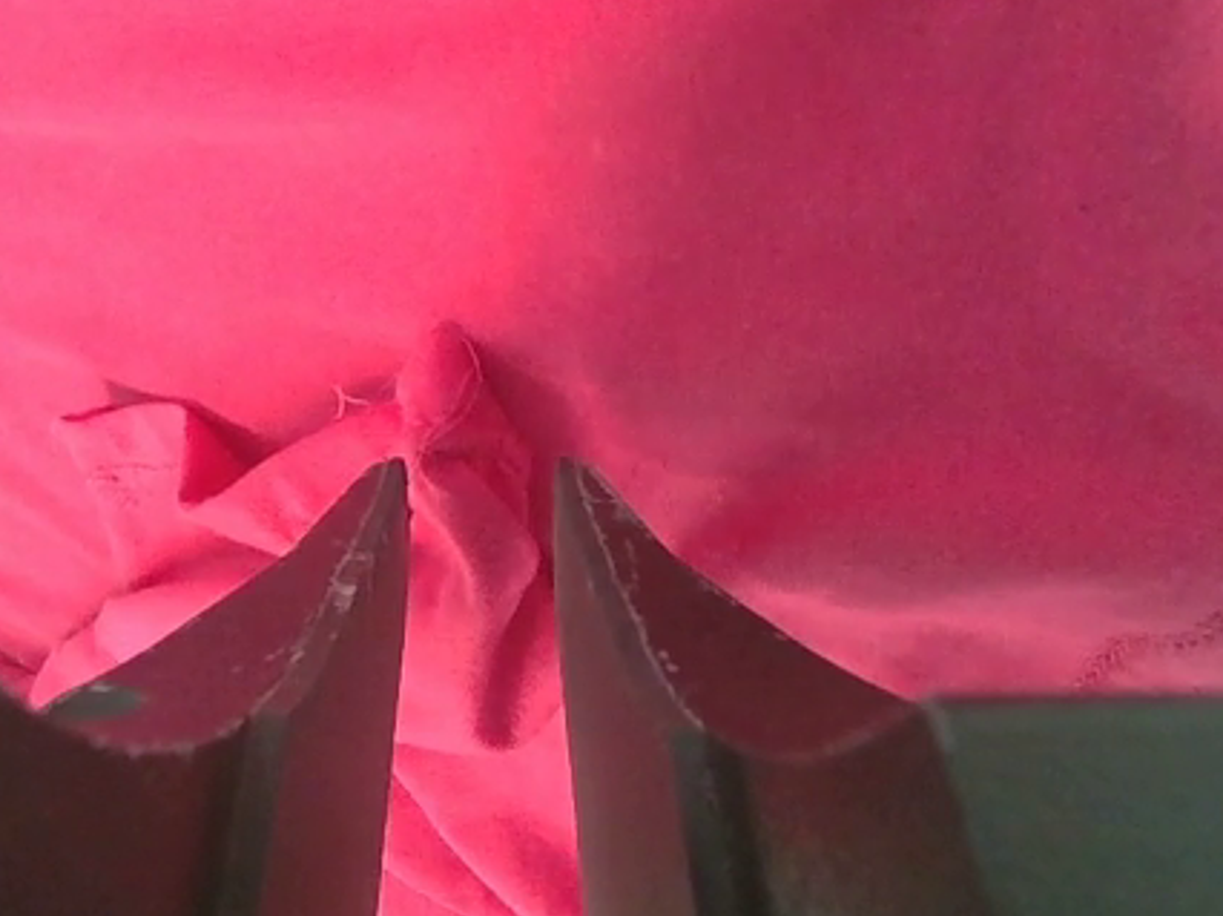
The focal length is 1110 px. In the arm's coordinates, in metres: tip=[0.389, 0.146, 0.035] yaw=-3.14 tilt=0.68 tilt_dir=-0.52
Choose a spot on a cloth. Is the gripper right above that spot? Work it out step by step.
Cloth: pixel (802, 90)
Where the gripper would land: (520, 449)
Offset right in the picture: about 0.032 m
Offset up in the picture: about 0.058 m
Picture right, in the arm's axes = (cos(yaw), sin(yaw)) = (cos(-3.14), sin(-3.14)) = (-1.000, -0.002)
Picture up, in the arm's axes = (-sin(yaw), cos(yaw)) = (0.002, -1.000)
Move = offset right * picture right + offset up * picture up = 0.032 * (-1.000, -0.002) + 0.058 * (0.002, -1.000) = (-0.032, -0.058) m
Target = tip + move = (0.389, 0.146) + (-0.032, -0.058) = (0.357, 0.088) m
Distance to move = sqrt((-0.032)^2 + (-0.058)^2) = 0.066 m
Lined up (within 0.02 m)? 0.066 >= 0.02, so no
